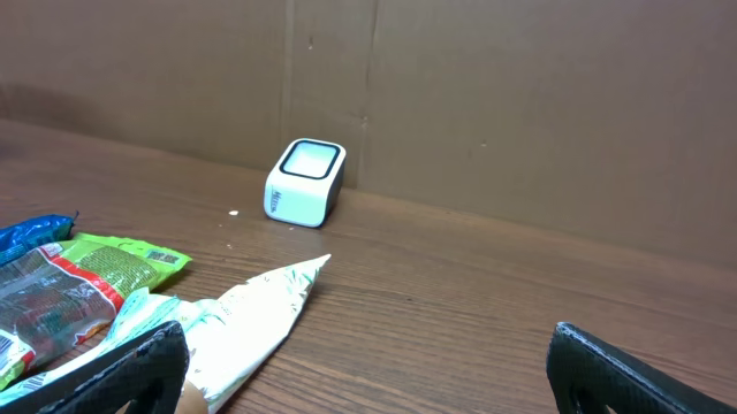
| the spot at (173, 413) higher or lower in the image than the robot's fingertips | Lower |
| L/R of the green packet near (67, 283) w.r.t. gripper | Left |
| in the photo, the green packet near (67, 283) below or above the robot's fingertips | Above |
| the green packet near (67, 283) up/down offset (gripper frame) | 5in down |
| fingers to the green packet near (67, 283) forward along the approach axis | 7in |
